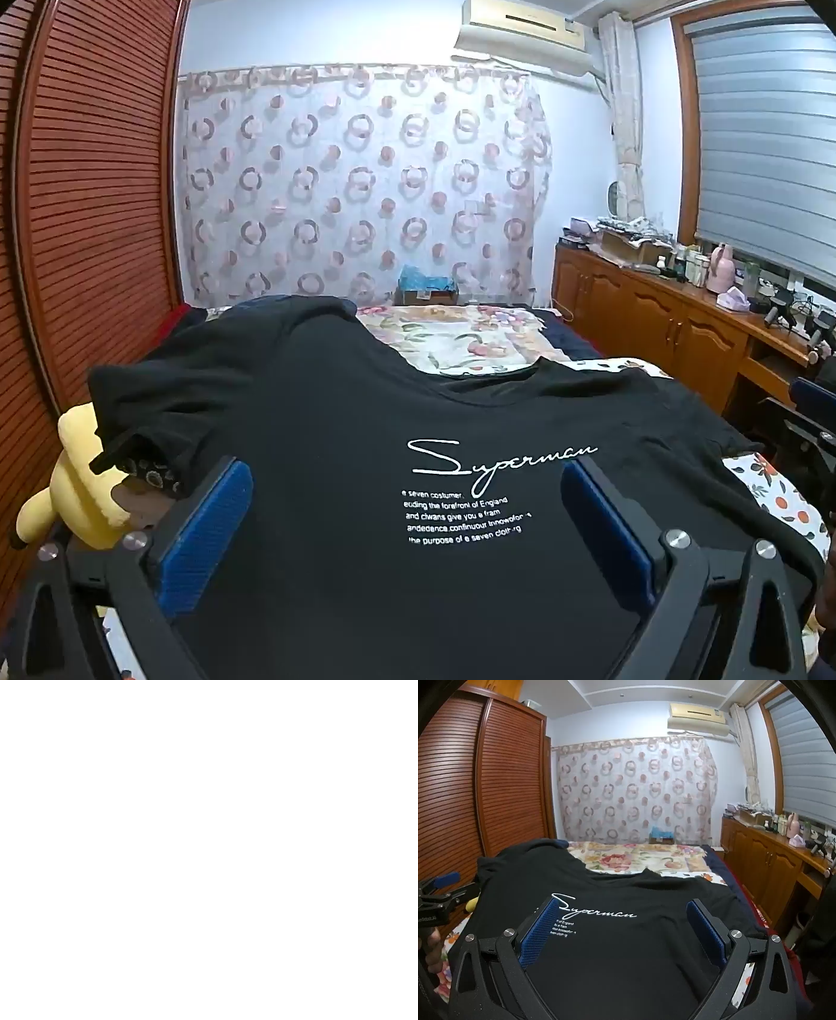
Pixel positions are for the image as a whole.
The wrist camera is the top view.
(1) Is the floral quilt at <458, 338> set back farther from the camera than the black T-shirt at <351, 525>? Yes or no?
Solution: yes
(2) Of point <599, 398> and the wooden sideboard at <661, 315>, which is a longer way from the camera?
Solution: the wooden sideboard at <661, 315>
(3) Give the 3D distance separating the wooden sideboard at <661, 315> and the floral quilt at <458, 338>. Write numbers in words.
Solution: ninety-seven centimetres
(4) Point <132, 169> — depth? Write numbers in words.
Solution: seventy-five centimetres
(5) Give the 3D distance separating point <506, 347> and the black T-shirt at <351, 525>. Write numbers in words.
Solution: one hundred ten centimetres
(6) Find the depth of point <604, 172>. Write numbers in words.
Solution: two hundred thirteen centimetres
